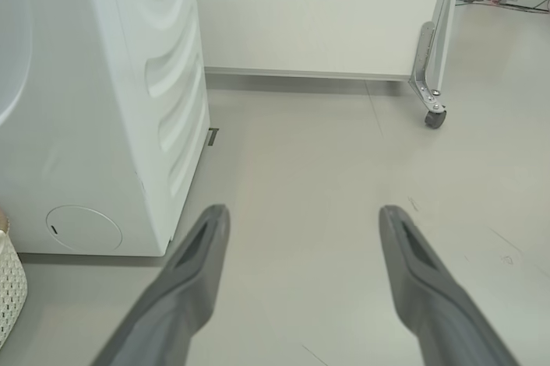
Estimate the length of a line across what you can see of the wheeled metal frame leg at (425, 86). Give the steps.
True size ≈ 26.8 cm
Edge pixels: (419, 34), (431, 128)
Size in the image = sqrt((431 - 419)^2 + (128 - 34)^2) = 95 px
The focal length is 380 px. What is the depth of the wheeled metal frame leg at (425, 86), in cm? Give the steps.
Depth = focal length * true size / size in the image = 380 * 26.8 / 95 = 107.2 cm
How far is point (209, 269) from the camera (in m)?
0.082
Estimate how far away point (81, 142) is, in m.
0.482
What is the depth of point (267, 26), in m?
1.024
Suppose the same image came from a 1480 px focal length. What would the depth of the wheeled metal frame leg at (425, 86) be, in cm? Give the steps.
Depth = focal length * true size / size in the image = 1480 * 26.8 / 95 = 417.5 cm
